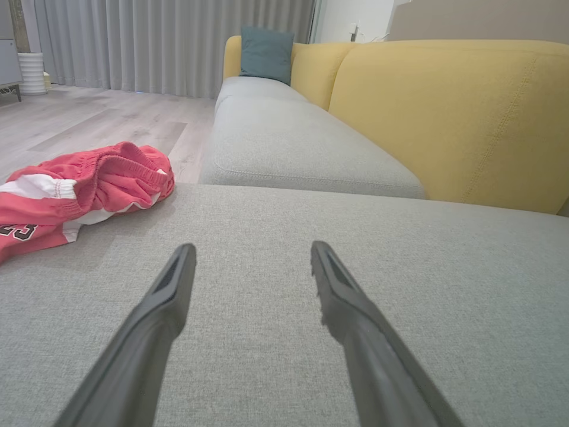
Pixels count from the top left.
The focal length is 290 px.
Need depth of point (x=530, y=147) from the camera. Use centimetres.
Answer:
That's 65.7 centimetres.
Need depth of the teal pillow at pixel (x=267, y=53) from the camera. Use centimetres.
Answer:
That's 256.2 centimetres.
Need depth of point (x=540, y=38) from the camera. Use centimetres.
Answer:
That's 87.2 centimetres.
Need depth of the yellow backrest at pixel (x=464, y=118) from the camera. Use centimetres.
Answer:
That's 71.9 centimetres.
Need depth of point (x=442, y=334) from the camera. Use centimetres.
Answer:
That's 25.8 centimetres.
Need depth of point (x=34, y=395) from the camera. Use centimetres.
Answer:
That's 15.9 centimetres.
